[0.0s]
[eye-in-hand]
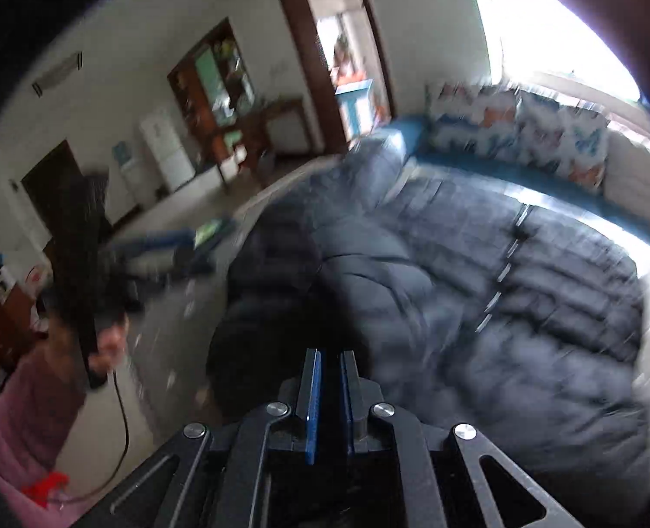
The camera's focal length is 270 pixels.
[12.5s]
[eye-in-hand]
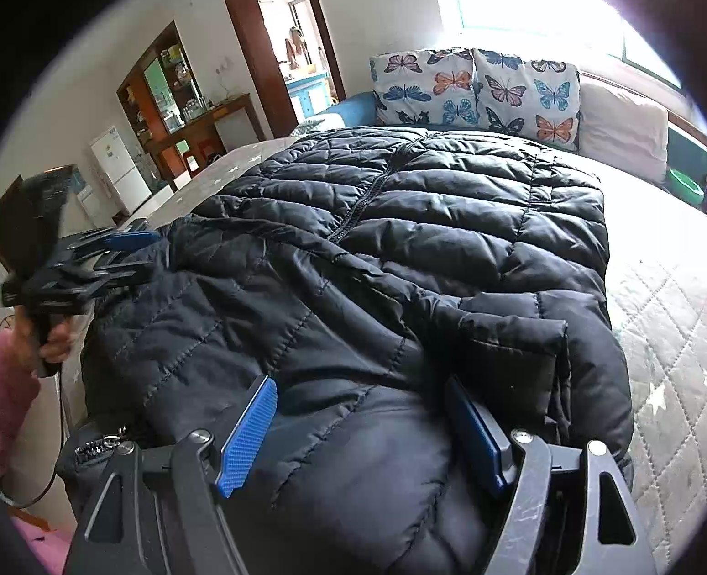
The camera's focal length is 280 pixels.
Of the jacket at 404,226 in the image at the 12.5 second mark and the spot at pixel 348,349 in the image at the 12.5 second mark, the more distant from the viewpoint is the jacket at 404,226 in the image at the 12.5 second mark.
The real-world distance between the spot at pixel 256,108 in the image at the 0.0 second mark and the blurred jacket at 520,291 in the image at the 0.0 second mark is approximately 2.54m.
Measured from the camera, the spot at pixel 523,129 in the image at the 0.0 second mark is 1.03m away.
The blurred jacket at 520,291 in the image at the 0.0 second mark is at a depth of 0.22m.
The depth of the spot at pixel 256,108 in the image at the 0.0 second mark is 2.11m.
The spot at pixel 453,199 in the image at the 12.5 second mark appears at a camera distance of 0.19m.
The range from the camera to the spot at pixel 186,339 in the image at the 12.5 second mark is 0.15m.
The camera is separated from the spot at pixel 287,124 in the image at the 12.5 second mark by 2.14m.
